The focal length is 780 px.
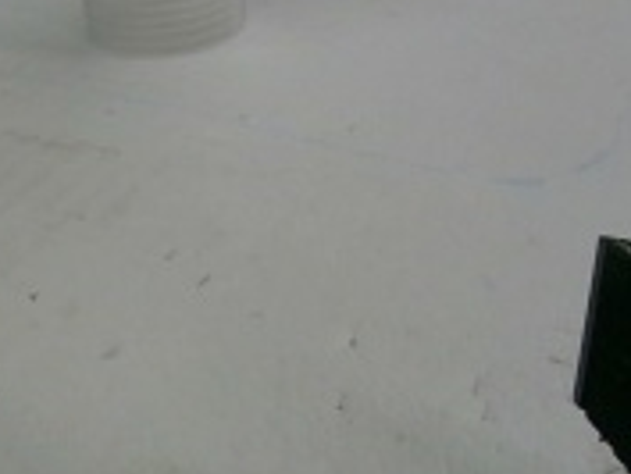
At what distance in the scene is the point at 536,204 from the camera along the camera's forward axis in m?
0.225

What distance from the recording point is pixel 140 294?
0.635 ft

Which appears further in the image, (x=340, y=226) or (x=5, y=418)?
(x=340, y=226)

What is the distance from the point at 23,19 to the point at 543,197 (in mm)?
255

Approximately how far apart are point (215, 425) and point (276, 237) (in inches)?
2.63

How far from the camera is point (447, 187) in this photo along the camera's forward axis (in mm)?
232

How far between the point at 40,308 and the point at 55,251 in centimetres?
2.4

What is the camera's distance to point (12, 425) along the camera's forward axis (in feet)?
0.519

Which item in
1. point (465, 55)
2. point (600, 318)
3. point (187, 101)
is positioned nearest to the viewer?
point (600, 318)

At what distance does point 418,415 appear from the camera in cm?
16.4

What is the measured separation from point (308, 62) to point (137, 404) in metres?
0.177

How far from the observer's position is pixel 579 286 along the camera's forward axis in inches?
7.73

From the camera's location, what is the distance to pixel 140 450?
0.154m

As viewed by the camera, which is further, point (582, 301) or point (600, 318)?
point (582, 301)

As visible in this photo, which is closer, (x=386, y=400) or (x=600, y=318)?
(x=600, y=318)

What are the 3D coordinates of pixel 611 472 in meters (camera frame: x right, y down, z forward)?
(0.054, 0.044, 0.154)

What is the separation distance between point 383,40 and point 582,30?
7.6cm

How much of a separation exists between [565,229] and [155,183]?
0.381 ft

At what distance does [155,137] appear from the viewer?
25.8 cm

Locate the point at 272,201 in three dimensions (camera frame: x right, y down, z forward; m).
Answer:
(-0.013, -0.010, 0.227)

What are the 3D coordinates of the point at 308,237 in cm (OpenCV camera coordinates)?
(-0.3, 0.0, 21.3)

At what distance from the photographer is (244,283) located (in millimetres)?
197

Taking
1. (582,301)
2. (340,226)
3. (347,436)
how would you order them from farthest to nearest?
(340,226)
(582,301)
(347,436)
